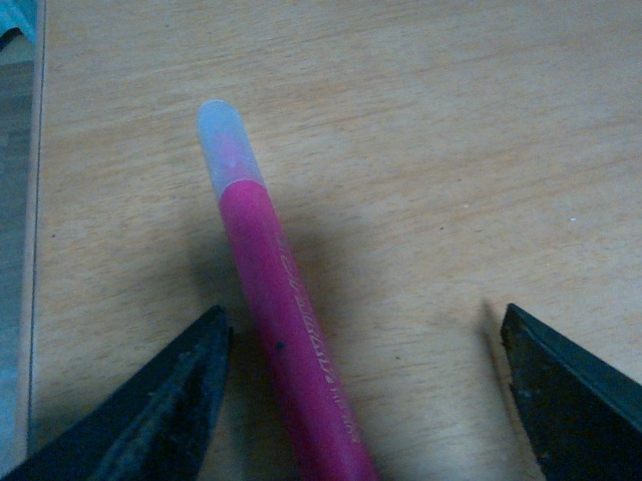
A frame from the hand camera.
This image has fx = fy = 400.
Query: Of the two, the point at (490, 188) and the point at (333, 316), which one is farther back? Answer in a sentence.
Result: It's the point at (490, 188).
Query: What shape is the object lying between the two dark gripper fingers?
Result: A long, thin cylinder
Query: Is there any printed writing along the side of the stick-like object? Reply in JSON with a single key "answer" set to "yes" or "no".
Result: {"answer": "yes"}
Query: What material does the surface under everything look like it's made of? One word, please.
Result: Wood
